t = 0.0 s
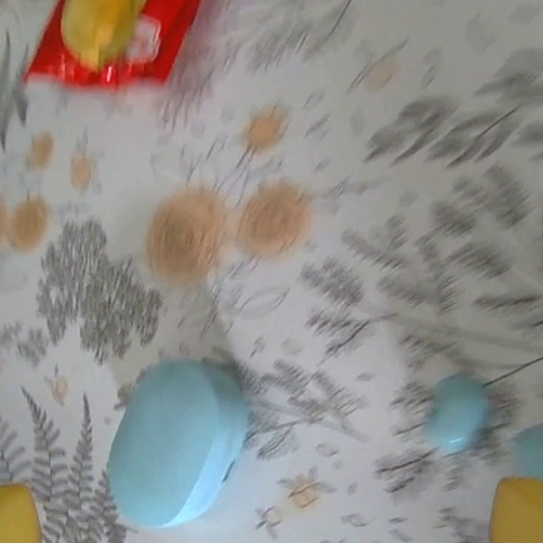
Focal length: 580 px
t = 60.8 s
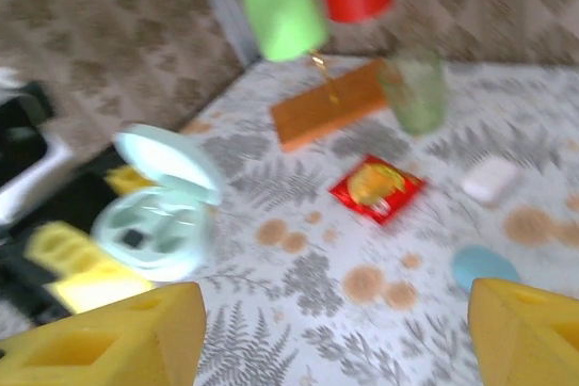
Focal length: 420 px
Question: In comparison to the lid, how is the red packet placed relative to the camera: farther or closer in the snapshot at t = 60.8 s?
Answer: Farther

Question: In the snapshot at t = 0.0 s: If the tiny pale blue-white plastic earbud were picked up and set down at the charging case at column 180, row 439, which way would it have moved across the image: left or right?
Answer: Left

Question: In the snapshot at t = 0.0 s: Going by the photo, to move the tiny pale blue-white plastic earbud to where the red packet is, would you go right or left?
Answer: Left

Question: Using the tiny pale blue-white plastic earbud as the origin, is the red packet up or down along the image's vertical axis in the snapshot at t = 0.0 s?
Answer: Up

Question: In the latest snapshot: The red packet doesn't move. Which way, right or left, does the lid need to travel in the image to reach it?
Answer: Right

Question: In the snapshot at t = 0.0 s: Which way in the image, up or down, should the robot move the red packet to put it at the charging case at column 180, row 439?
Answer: Down

